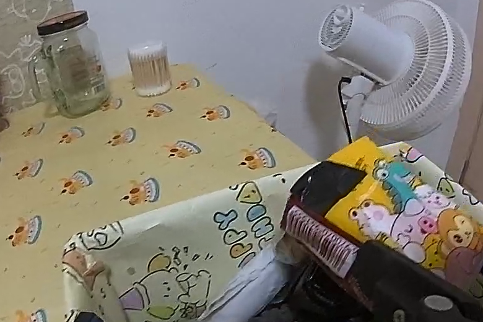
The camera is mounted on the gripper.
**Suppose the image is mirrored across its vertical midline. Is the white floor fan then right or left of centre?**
left

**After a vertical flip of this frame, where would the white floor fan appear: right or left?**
right

